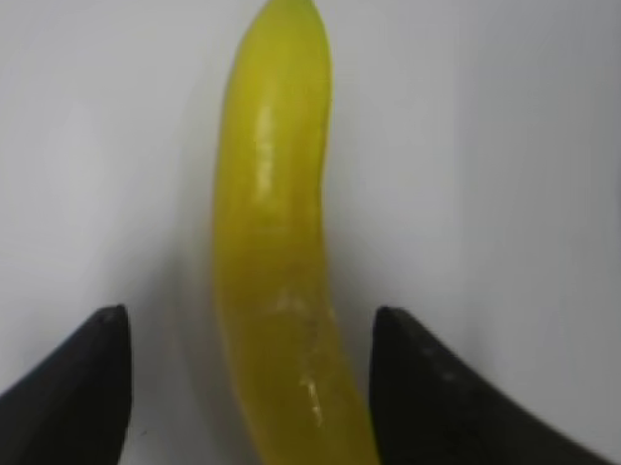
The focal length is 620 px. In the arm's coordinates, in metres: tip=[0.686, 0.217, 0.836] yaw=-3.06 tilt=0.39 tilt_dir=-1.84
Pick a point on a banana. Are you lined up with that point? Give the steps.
Banana: at (274, 218)
Going straight down, the gripper lands at: (216, 303)
Error right in the image ≈ 0.008 m
Error up in the image ≈ 0.027 m
Image right, in the arm's axes = (cos(yaw), sin(yaw)) = (cos(-3.06), sin(-3.06)) = (-0.997, -0.082)
Image up, in the arm's axes = (-sin(yaw), cos(yaw)) = (0.082, -0.997)
Move = error right × image right + error up × image up = 0.008 × (-0.997, -0.082) + 0.027 × (0.082, -0.997) = (-0.006, -0.028) m
Goal = tip + move = (0.686, 0.217) + (-0.006, -0.028) = (0.680, 0.189) m
Length of the move = √((-0.006)² + (-0.028)²) = 0.029 m
Lined up (within 0.02 m)? 0.029 ≥ 0.02, so no
